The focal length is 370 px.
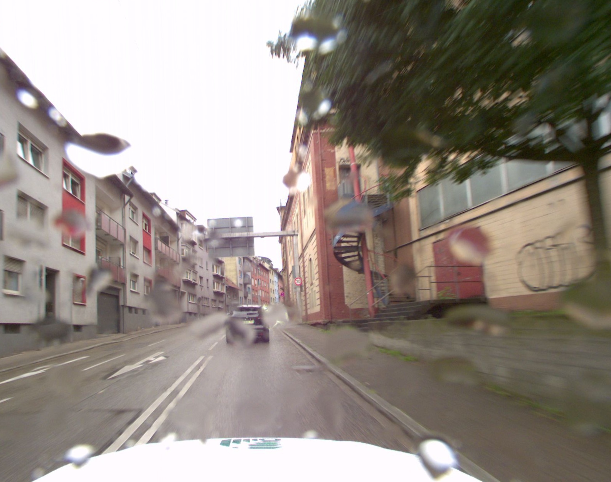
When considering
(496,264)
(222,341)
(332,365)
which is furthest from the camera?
(222,341)

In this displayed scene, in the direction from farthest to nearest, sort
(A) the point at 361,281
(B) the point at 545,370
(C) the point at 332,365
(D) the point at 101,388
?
(A) the point at 361,281 → (C) the point at 332,365 → (D) the point at 101,388 → (B) the point at 545,370

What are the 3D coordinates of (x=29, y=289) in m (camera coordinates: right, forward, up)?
(-11.15, 13.43, -1.82)

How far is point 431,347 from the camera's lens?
8030mm

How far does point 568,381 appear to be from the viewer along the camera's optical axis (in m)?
4.67

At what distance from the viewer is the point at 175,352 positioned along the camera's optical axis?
12.3 metres

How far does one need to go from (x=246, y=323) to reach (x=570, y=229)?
1046cm

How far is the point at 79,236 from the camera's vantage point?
18.7 m

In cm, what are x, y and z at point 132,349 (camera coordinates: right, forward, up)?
(-709, 1387, -432)

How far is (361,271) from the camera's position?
748 inches

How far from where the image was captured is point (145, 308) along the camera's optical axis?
2917 centimetres

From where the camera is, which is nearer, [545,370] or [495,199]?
[545,370]

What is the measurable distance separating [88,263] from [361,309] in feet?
49.3

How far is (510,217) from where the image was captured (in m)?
13.7

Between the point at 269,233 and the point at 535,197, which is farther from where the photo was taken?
the point at 269,233

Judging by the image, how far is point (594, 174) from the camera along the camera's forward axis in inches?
254

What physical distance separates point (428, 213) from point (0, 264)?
1721cm

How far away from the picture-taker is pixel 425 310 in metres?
13.3

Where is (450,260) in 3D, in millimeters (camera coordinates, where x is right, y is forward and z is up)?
(5570, 16065, -889)

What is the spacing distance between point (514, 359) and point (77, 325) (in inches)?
736

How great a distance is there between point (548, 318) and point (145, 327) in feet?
96.2

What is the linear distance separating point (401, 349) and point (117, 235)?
20.4 m

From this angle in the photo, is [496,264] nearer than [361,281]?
Yes
